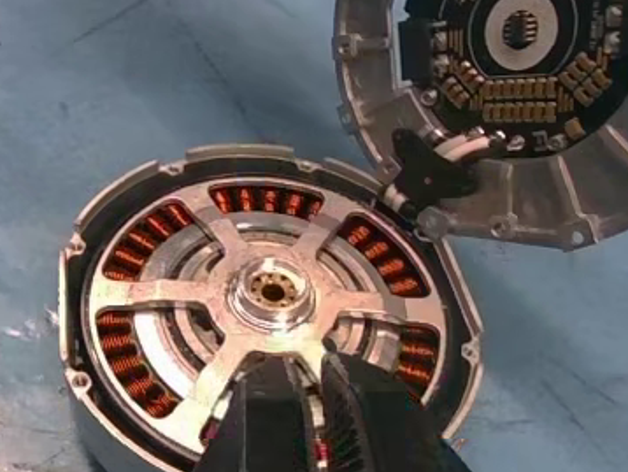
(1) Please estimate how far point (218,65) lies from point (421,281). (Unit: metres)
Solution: That's roughly 0.123 m.
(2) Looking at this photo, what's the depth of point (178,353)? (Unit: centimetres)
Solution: Roughly 14.1 cm from the viewpoint.
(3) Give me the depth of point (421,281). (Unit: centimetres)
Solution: 16.7 cm.
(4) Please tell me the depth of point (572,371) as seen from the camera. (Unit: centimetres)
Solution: Approximately 20.0 cm.
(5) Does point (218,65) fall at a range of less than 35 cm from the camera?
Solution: yes
